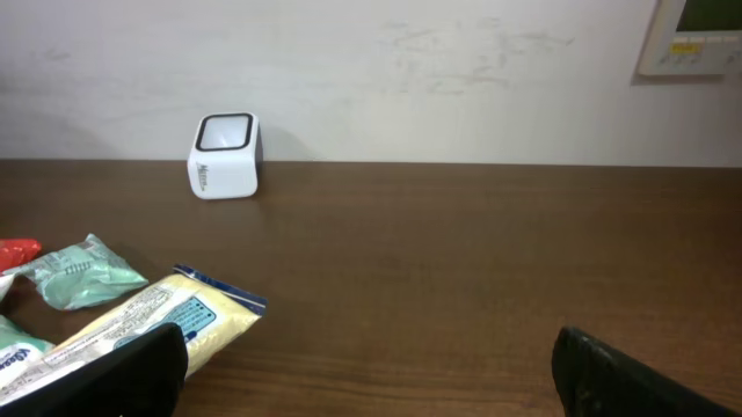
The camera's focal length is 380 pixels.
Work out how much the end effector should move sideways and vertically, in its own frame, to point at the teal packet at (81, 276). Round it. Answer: It's 26 cm left and 13 cm down.
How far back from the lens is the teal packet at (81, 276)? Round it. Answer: Approximately 34 cm.
